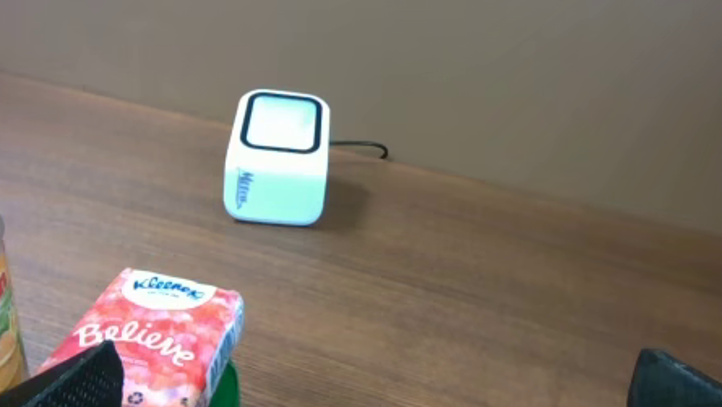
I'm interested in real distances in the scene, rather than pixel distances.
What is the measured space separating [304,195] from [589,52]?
1.079 ft

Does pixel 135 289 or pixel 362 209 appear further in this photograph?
pixel 362 209

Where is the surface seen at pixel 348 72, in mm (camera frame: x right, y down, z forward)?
(-14, -153, 606)

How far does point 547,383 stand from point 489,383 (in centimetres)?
4.2

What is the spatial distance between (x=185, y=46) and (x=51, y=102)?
0.183 m

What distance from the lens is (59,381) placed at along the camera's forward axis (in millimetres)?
79

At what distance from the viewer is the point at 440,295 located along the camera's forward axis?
1.377ft

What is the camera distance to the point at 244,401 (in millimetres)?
310

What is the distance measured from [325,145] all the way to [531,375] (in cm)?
25.8

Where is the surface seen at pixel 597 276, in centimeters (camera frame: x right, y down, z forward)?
(21.5, 6.6, 47.2)

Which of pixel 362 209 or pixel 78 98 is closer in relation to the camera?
pixel 362 209

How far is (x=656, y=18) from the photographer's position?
1.637 feet

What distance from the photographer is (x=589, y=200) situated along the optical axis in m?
0.601

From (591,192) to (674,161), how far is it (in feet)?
0.298

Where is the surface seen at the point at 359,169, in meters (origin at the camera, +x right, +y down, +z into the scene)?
(-0.001, -0.039, 0.602)

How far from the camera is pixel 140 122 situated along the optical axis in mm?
637

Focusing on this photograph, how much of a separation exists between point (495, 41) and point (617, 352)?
32.9 centimetres

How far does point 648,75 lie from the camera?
0.525 meters

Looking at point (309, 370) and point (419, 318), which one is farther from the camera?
point (419, 318)

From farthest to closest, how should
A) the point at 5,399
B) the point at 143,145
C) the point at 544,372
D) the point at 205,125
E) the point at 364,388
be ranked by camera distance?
the point at 205,125
the point at 143,145
the point at 544,372
the point at 364,388
the point at 5,399

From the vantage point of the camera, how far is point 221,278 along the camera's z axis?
1.325 feet

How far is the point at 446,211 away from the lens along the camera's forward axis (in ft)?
1.781

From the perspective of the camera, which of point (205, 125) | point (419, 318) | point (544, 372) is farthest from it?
point (205, 125)
